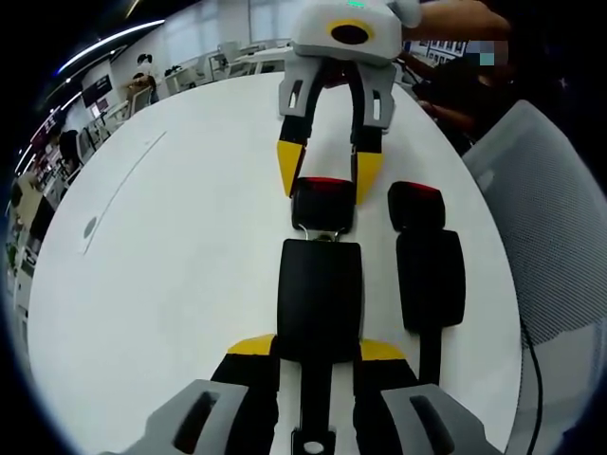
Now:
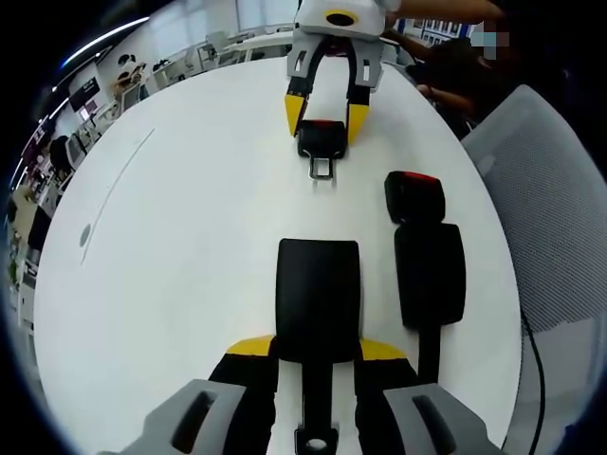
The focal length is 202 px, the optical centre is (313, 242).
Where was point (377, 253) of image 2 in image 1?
[379, 259]
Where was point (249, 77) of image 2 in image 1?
[258, 90]
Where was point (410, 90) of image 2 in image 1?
[413, 107]
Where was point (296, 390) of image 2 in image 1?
[295, 390]
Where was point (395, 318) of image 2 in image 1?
[397, 321]
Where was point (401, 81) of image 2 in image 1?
[405, 97]
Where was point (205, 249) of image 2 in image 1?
[211, 249]
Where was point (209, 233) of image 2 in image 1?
[215, 234]
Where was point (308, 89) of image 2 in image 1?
moved
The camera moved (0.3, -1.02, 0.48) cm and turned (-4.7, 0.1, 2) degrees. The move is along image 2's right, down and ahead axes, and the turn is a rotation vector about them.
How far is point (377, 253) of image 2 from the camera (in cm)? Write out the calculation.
Same point in image 1: (379, 259)
Lens distortion: small
Corrected for the turn = (379, 259) rotated by (4.7, -0.1, -2) degrees = (379, 240)
Parallax in y = 240 - 253 = -13 px
Pixels from centre = 240 - 242 = -2 px
Depth = (focal length × move down - pixels from centre × move ahead) / parallax = (202 × (-1.02) - (-2) × 0.48) / (-13) = (-206.04 - (-0.96)) / (-13) = -205.08 / (-13) = 15.8 cm
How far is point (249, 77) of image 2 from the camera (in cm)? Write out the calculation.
Same point in image 1: (258, 90)
Lens distortion: too large to triangulate
Estimated depth ≈ 33.7 cm
